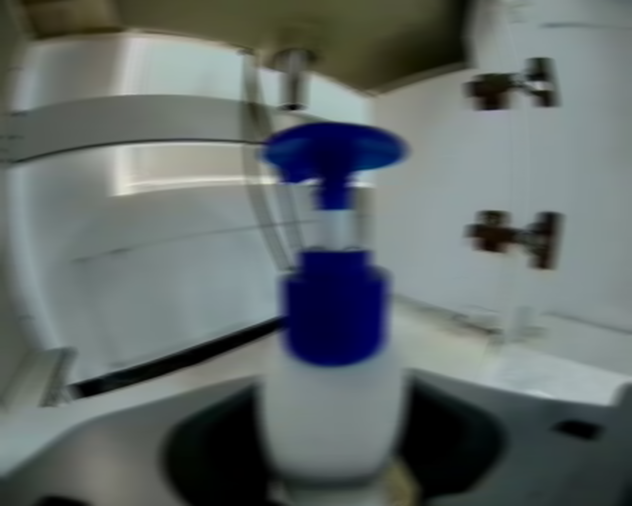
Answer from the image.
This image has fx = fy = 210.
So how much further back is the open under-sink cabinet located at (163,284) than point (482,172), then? 16 centimetres
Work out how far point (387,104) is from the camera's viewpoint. 30 centimetres
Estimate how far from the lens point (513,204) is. 18 centimetres
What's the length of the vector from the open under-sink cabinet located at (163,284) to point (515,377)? 56 centimetres
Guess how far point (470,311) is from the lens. 24 centimetres
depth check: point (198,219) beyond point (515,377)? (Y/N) Y
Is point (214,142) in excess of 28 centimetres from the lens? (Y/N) Y
